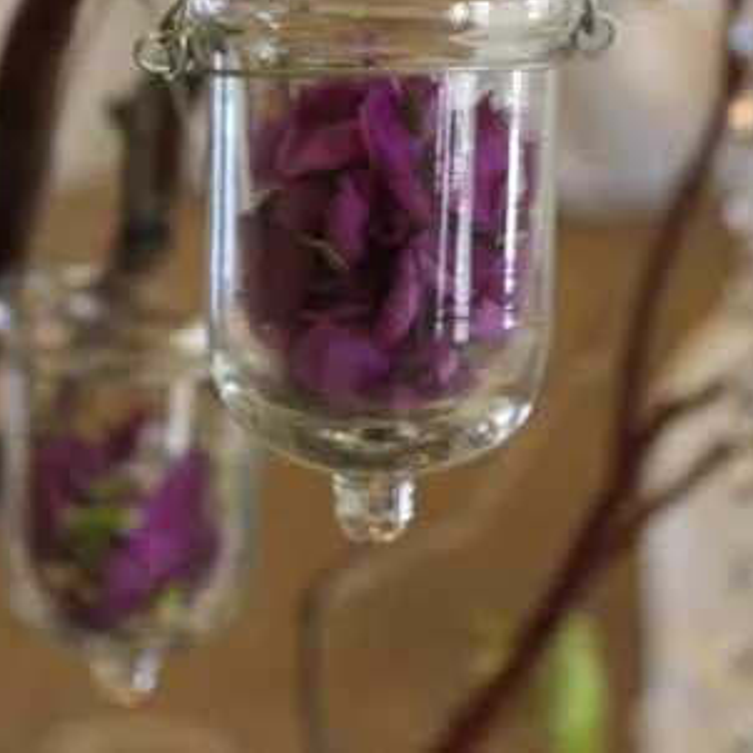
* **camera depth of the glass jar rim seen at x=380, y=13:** 0.527 m
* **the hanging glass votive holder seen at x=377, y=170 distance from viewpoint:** 0.506 m
